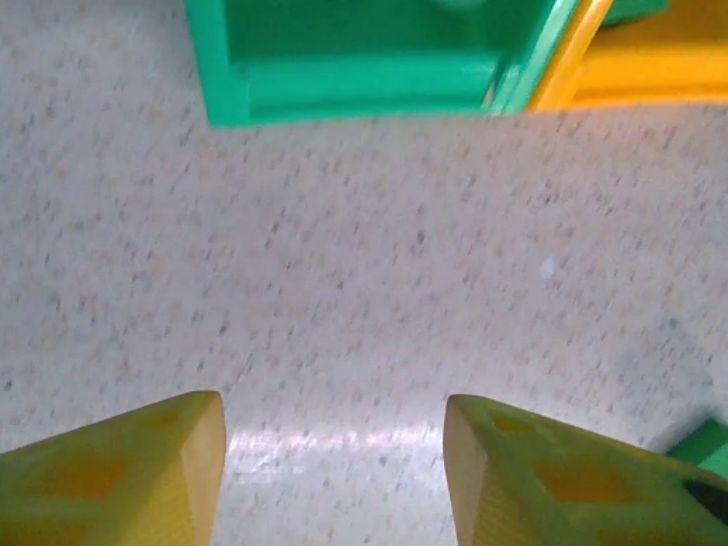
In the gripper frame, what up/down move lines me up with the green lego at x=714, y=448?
You'd move 14.3 centimeters down.
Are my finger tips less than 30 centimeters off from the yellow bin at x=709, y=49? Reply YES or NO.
YES
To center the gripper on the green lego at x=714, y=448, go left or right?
For the green lego at x=714, y=448, it's right.
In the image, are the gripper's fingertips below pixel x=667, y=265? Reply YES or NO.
YES.
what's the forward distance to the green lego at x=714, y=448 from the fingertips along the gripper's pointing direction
11.9 centimeters along the approach axis.
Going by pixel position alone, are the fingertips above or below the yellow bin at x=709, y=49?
The fingertips appear below the yellow bin at x=709, y=49 in the picture.
